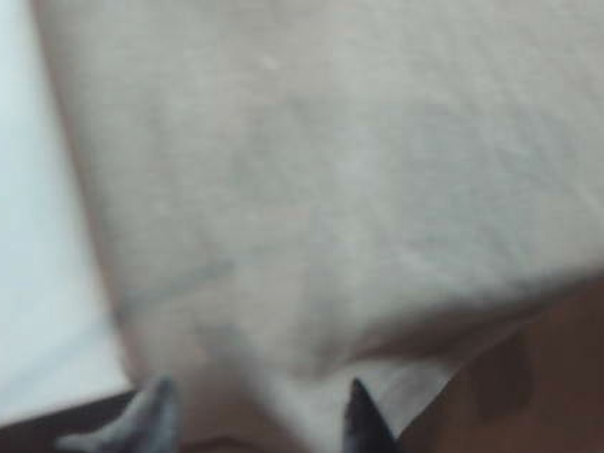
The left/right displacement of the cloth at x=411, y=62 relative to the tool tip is 33 mm right.
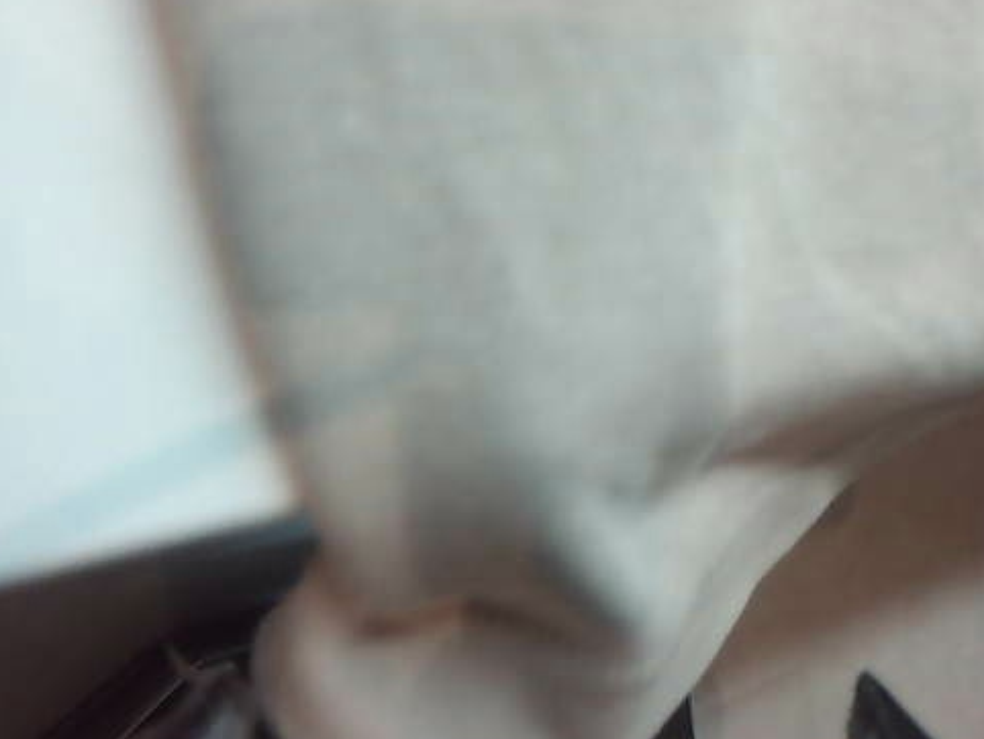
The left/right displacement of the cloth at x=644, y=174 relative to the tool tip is 10 mm right.
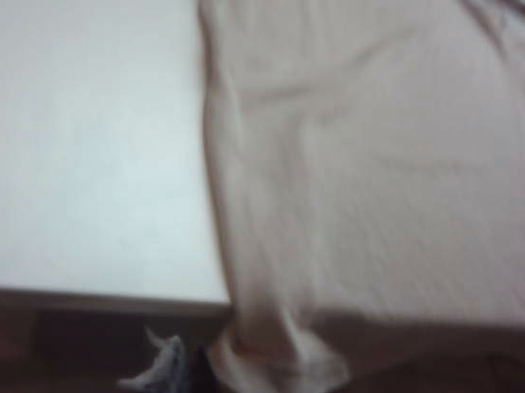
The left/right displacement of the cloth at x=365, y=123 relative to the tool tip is 118 mm right.
